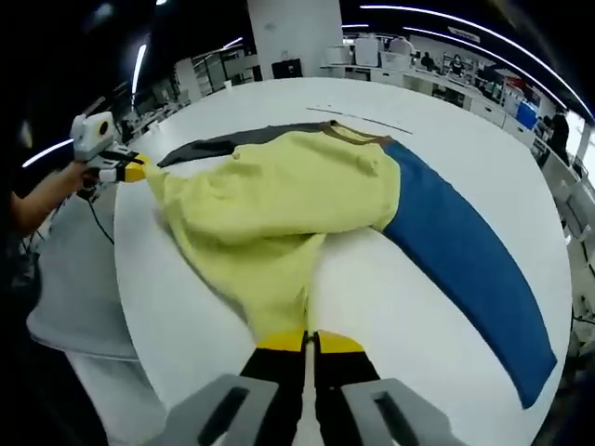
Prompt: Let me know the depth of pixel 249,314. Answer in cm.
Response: 14 cm

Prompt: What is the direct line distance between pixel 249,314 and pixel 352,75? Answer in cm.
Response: 362 cm

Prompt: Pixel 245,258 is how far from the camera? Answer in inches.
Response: 6 in

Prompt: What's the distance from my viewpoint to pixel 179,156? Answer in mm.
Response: 378 mm

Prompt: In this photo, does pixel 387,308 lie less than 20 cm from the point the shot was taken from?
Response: Yes

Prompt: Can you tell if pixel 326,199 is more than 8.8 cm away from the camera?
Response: Yes

